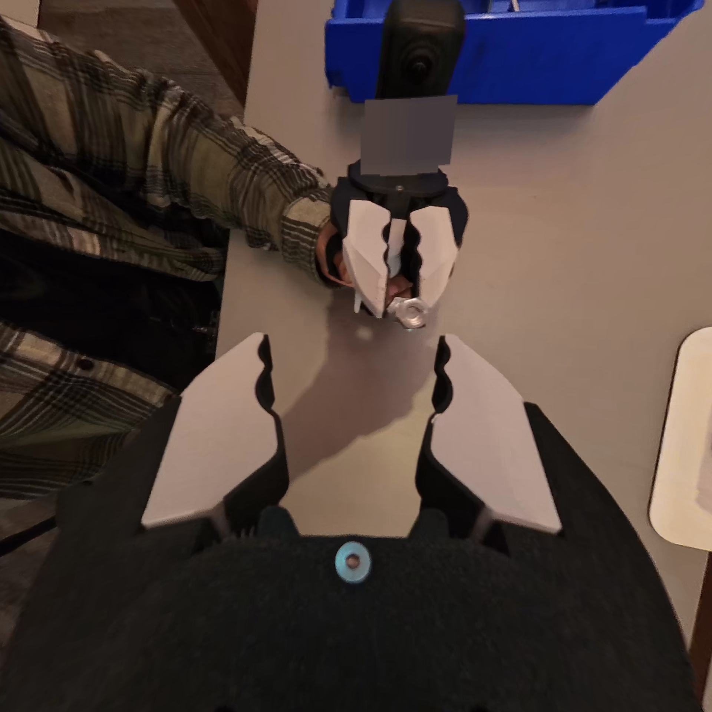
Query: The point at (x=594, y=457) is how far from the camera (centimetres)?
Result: ~32.4 cm.
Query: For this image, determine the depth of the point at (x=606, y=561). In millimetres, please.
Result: ~53 mm.
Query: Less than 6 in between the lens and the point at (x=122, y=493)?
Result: Yes.
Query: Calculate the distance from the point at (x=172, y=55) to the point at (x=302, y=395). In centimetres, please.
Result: ~162.6 cm.
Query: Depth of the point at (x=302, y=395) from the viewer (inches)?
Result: ~14.7 in.
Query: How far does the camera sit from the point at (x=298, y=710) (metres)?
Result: ~0.036 m.
